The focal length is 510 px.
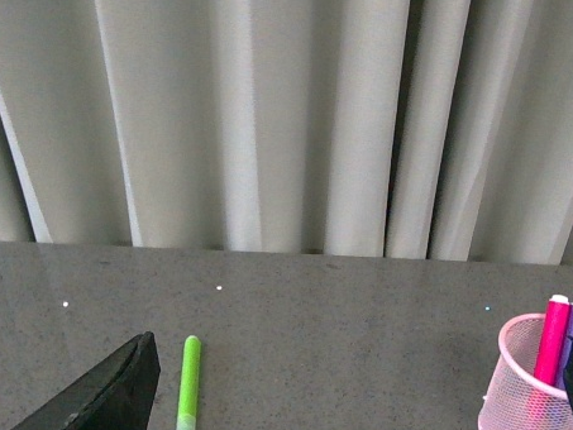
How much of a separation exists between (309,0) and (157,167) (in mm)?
257

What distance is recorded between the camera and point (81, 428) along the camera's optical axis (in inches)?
2.82

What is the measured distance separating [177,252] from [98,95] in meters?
0.211

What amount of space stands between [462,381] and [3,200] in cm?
58.1

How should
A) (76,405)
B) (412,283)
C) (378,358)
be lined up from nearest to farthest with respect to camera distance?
(76,405) < (378,358) < (412,283)

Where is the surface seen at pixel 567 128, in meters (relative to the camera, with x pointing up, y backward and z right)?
(0.101, -0.574, 0.326)

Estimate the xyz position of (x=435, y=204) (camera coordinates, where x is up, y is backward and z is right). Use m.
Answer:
(0.013, -0.634, 0.189)

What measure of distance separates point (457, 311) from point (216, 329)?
0.269 meters

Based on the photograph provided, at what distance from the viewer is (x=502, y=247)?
2.221 feet

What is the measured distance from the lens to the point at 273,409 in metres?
0.429

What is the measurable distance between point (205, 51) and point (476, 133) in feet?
1.041

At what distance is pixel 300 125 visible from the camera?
1.941ft

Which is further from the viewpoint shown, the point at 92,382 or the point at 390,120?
the point at 390,120

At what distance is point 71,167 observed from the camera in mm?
640

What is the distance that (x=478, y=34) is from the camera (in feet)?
1.730

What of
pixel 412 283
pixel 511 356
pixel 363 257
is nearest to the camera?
pixel 511 356

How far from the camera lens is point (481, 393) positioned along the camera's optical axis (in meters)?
0.449

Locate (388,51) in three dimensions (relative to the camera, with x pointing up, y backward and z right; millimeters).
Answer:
(167, -523, 105)

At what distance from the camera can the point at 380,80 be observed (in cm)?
54.0

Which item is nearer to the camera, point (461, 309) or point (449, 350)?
point (449, 350)

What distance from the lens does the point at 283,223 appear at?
650mm

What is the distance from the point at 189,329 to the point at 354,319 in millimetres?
177
